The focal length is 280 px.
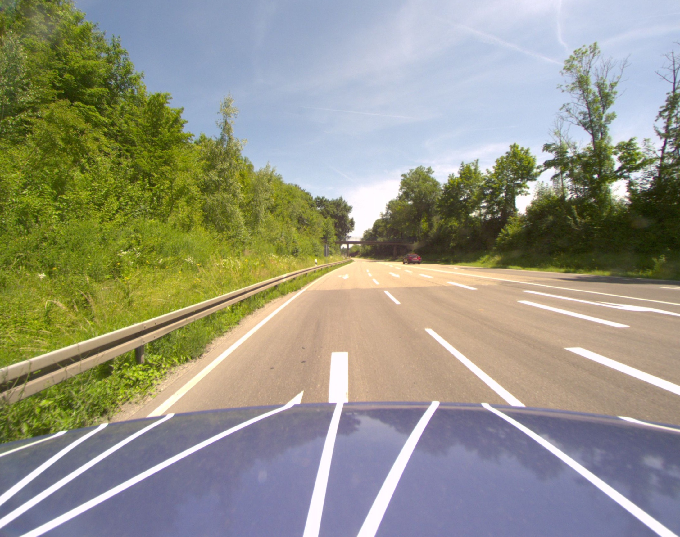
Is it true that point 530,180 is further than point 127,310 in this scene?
Yes

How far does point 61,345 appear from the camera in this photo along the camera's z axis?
5.09 metres

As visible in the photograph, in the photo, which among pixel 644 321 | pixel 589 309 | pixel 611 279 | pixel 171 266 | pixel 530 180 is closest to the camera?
pixel 644 321

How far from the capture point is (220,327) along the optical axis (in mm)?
5974

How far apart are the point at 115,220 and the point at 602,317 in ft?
47.1

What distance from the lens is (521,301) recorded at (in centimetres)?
919

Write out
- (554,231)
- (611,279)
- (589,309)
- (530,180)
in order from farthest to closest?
(530,180), (554,231), (611,279), (589,309)

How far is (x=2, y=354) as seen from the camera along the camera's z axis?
4.40 m

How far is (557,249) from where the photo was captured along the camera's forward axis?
2516 cm

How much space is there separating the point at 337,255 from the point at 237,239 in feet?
183

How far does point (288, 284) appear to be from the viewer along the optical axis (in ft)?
48.5

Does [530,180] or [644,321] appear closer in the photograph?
[644,321]

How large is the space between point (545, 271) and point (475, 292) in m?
14.8

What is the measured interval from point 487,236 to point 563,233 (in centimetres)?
1377

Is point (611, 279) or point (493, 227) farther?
point (493, 227)

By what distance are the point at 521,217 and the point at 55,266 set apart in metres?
43.7

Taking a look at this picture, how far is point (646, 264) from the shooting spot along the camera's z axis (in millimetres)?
17345

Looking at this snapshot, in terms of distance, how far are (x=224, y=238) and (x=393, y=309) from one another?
14.7 metres

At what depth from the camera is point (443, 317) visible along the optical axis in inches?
285

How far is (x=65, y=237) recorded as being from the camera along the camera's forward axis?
26.7ft

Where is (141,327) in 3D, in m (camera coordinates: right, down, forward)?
(-4.52, 1.35, 6.49)

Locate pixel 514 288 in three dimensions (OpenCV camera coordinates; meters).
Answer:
(7.39, 0.85, 11.96)

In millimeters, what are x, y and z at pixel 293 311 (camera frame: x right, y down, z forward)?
(-1396, 1305, 8605)
